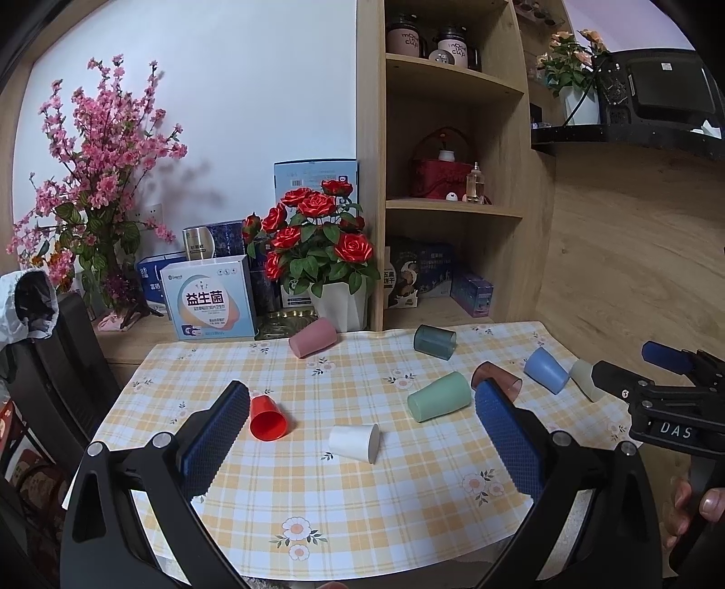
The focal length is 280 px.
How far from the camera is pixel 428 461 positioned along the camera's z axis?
1.267 feet

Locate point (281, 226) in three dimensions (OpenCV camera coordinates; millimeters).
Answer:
(-179, -167, 595)

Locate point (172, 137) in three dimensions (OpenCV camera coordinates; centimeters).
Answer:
(-61.5, -53.2, 63.9)

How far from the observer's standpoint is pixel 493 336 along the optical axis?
73.9cm

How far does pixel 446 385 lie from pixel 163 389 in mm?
613

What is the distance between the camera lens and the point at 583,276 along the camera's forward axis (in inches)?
23.06

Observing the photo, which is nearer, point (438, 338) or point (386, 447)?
point (386, 447)

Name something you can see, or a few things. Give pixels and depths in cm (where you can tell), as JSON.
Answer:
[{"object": "white pot", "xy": [340, 304], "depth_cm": 70.1}, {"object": "checked tablecloth", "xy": [363, 490], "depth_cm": 34.2}, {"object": "black chair", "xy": [55, 363]}]

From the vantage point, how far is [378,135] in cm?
54.6

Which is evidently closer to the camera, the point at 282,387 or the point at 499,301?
the point at 282,387

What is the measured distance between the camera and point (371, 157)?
25.03 inches

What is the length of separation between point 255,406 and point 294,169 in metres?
0.710

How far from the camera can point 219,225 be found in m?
0.752

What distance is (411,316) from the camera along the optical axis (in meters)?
0.909

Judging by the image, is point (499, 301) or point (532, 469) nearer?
point (532, 469)

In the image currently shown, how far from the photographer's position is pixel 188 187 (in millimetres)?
832

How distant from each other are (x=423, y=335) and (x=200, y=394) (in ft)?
1.743

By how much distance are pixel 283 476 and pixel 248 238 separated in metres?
0.569
